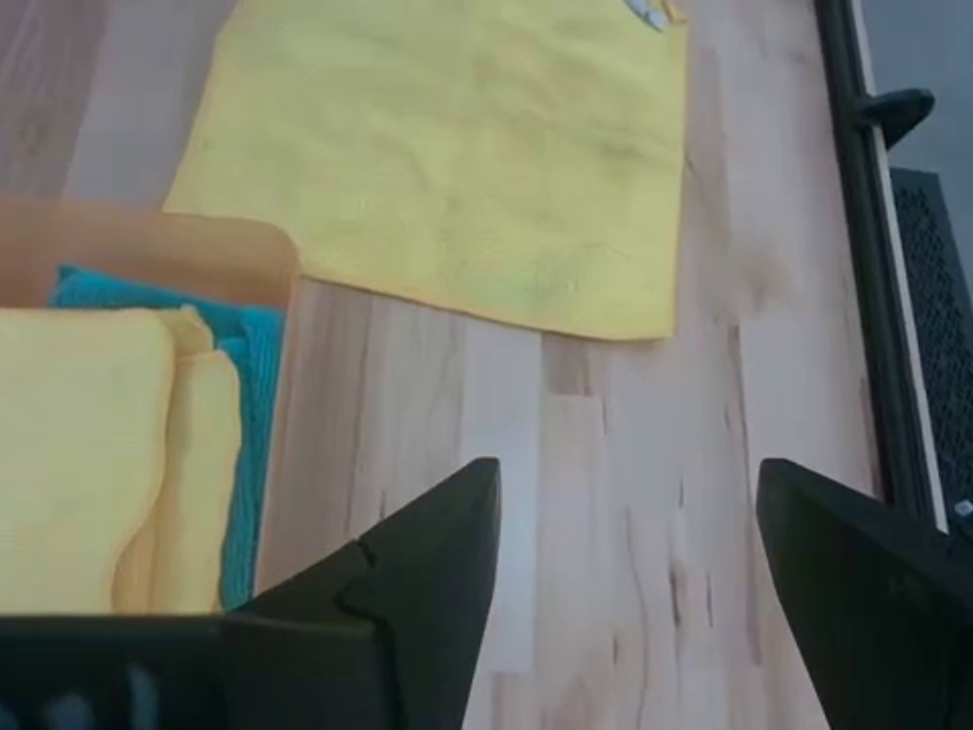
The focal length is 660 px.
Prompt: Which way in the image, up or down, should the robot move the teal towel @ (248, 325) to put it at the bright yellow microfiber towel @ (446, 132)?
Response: up

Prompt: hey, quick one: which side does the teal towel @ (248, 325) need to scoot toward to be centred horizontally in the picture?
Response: right

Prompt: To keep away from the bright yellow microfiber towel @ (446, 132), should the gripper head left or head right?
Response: right

